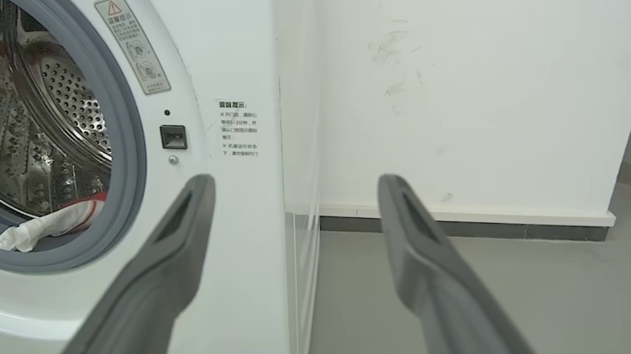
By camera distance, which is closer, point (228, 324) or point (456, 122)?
point (228, 324)

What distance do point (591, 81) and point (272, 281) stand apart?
84.2cm

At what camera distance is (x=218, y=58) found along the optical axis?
0.305m

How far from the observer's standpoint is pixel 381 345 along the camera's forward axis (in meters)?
0.757

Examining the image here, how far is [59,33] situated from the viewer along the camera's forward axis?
0.320 m

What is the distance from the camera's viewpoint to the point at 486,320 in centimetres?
7.3

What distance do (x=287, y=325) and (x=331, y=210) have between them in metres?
0.631

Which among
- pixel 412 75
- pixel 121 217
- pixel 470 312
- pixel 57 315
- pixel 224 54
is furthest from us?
pixel 412 75

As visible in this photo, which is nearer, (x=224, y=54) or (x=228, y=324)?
(x=224, y=54)

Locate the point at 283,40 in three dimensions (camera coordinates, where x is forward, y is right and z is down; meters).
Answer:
(0.315, -0.025, -0.106)

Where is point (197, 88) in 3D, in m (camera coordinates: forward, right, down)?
(0.317, -0.093, -0.070)

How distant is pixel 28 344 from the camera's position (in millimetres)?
472

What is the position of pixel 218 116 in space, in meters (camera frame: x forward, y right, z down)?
(0.325, -0.078, -0.049)

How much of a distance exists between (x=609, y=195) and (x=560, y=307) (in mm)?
319

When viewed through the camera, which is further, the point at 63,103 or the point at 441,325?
the point at 63,103

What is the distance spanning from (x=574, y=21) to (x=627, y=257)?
0.551 m

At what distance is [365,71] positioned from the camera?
0.915 meters

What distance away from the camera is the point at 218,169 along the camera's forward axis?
34.6cm

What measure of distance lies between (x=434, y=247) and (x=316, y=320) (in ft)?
2.515

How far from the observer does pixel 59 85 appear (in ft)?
2.342

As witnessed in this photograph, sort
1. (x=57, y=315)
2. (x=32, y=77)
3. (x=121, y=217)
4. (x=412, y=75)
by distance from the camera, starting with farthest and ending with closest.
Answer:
(x=412, y=75), (x=32, y=77), (x=57, y=315), (x=121, y=217)

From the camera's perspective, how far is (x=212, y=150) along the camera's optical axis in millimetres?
339

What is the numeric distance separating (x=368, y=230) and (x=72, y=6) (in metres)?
0.871
